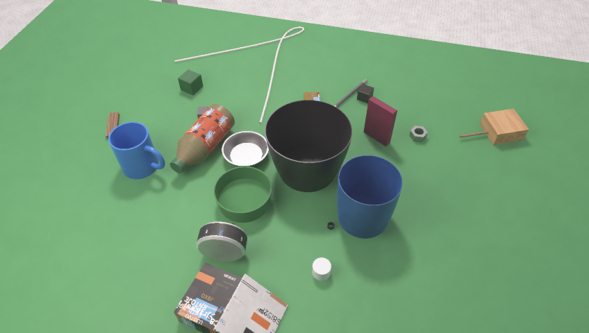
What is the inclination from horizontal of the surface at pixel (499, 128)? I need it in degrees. 1°
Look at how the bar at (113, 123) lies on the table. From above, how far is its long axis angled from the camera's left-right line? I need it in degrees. 81°
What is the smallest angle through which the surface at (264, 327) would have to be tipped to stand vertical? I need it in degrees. 55°
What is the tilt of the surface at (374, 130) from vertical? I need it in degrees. 0°
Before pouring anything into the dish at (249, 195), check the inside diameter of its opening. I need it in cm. 10.6 centimetres
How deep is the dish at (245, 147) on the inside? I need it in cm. 2.1 centimetres
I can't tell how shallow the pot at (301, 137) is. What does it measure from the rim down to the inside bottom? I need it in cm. 11.7 centimetres
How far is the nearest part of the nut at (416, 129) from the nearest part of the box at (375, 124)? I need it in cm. 5.0 centimetres
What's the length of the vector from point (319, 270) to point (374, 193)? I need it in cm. 20.2 centimetres
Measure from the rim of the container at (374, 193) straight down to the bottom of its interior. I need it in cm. 11.3 centimetres
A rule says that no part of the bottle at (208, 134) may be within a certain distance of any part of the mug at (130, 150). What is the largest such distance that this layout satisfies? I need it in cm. 0.9 centimetres
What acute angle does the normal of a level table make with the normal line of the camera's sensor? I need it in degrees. 39°
